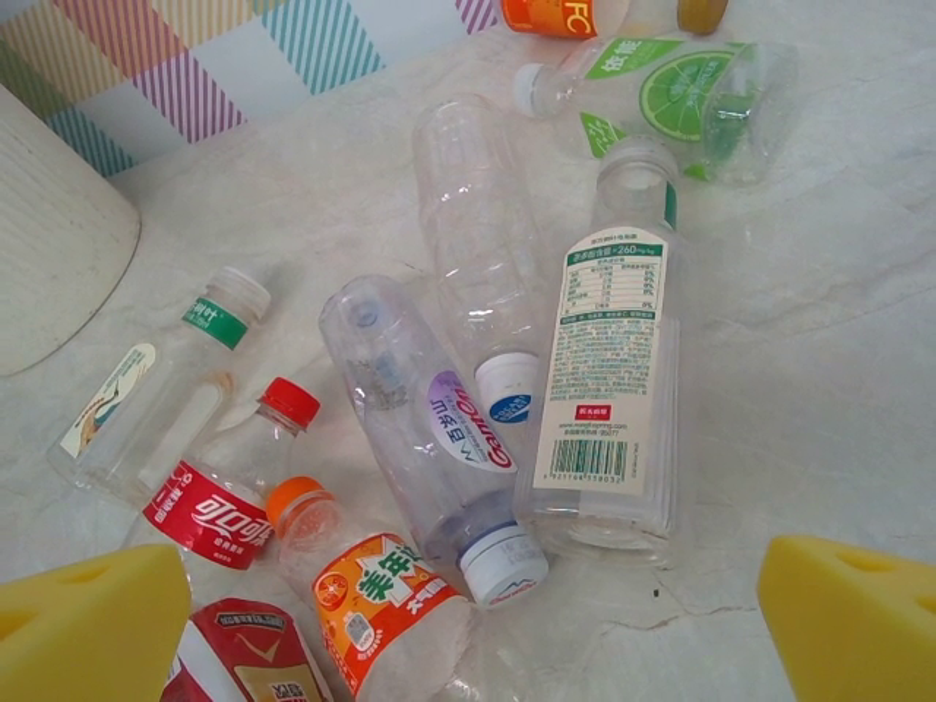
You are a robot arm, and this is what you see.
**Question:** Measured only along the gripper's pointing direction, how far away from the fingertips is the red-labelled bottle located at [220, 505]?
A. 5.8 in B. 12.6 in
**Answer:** A. 5.8 in

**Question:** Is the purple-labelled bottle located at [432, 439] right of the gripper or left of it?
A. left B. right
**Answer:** A. left

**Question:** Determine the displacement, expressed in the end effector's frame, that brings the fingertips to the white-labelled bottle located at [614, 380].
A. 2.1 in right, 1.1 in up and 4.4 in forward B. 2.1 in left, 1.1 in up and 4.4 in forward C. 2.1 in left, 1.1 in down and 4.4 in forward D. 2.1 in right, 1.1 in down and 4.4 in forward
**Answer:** D. 2.1 in right, 1.1 in down and 4.4 in forward

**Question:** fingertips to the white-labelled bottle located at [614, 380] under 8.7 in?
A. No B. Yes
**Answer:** B. Yes

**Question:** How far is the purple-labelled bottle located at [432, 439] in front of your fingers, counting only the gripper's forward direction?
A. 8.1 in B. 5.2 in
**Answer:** B. 5.2 in

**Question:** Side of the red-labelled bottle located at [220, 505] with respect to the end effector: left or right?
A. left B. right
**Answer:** A. left

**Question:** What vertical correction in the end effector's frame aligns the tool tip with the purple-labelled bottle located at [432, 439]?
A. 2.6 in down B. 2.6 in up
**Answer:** A. 2.6 in down

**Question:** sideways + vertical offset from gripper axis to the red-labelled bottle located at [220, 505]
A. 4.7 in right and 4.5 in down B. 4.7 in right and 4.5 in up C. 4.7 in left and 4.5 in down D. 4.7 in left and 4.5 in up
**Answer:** C. 4.7 in left and 4.5 in down

